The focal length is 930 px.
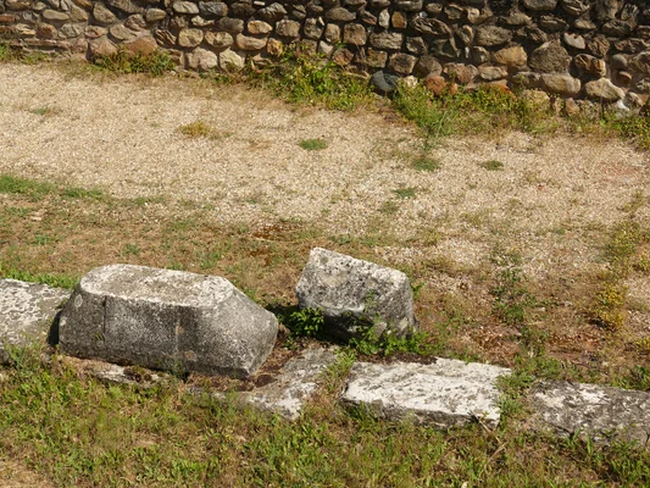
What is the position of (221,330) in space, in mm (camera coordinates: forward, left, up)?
(4807, 533, -442)

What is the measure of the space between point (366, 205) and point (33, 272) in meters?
2.70

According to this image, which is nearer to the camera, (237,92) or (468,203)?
(468,203)

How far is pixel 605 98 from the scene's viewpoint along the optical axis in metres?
9.04

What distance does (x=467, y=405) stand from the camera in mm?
4598

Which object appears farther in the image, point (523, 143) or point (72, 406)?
point (523, 143)

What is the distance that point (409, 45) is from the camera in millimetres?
9514

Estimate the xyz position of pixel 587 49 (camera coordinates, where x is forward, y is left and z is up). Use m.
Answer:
(8.96, -2.53, 1.87)

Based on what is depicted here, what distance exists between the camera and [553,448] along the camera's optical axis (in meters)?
4.43

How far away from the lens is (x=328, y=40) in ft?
32.1

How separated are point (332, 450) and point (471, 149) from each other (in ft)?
15.7

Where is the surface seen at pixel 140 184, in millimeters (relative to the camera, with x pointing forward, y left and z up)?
(8006, 1576, 506)

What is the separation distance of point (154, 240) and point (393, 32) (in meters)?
3.88

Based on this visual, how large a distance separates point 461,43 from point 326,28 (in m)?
1.44

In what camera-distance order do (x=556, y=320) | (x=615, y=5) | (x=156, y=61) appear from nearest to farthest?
(x=556, y=320), (x=615, y=5), (x=156, y=61)

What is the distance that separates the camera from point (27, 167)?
830 centimetres

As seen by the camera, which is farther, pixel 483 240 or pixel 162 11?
pixel 162 11

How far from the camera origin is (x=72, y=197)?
774cm

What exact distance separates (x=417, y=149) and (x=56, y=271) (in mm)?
3674

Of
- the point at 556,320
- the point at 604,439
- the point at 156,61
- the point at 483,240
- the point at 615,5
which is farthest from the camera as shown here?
the point at 156,61

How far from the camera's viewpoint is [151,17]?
10.2m

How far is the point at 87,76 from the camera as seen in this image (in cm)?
1028

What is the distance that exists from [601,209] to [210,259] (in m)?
3.20
